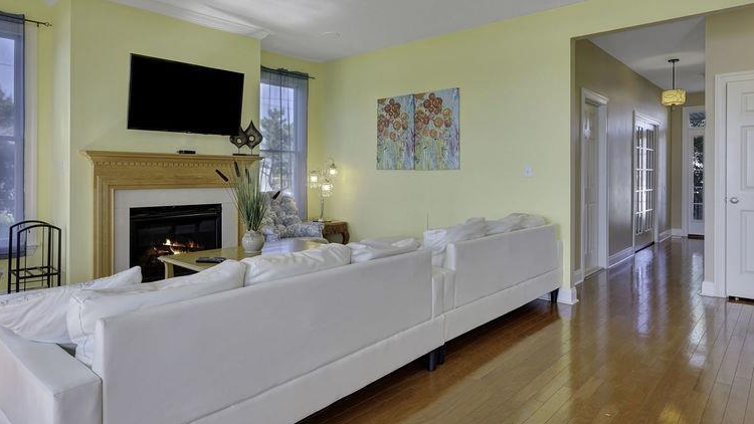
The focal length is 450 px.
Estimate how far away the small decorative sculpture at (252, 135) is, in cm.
496.0
